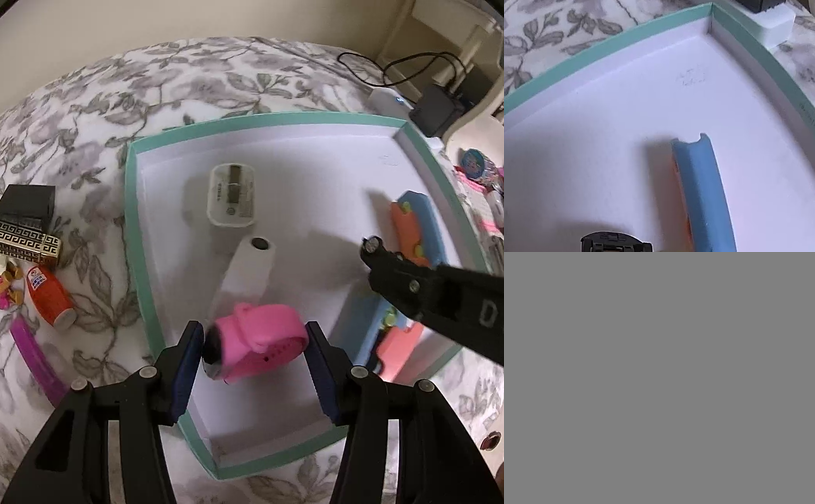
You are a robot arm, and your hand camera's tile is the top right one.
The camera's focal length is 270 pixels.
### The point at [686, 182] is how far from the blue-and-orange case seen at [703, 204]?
Roughly 1.5 cm in a straight line.

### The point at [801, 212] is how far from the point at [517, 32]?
Roughly 30.4 cm in a straight line.

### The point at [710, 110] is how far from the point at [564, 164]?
Roughly 10.7 cm in a straight line.

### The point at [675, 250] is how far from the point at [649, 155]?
Roughly 6.2 cm in a straight line.

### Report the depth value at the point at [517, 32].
Close to 25.9 cm.

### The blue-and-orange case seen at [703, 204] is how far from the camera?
Around 11.7 cm.

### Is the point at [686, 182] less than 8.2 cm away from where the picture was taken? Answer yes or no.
No.

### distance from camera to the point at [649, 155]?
17.5 cm or so.

